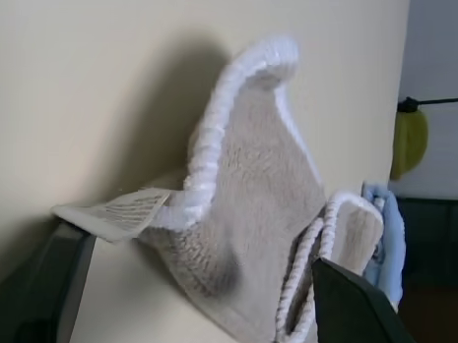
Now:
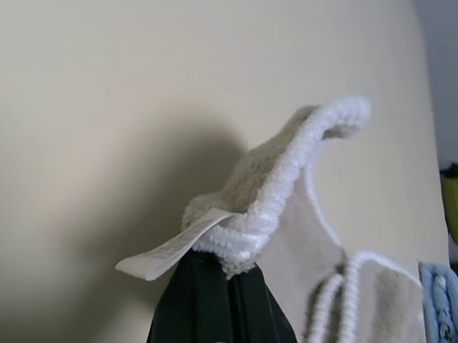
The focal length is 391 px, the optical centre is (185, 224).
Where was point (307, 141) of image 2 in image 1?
moved
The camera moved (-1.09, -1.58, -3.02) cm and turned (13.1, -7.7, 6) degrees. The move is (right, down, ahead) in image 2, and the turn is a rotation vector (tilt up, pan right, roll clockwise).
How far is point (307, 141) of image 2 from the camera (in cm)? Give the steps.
Match in image 1: it moved, so can't triangulate
Estimated depth: about 12.4 cm
